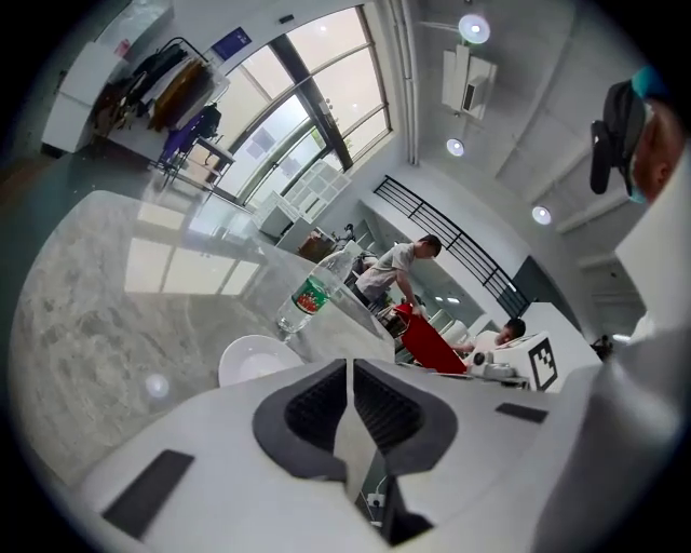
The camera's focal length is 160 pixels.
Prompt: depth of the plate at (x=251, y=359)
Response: 0.7 ft

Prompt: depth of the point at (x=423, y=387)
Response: 0.2 ft

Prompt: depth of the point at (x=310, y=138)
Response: 9.0 ft

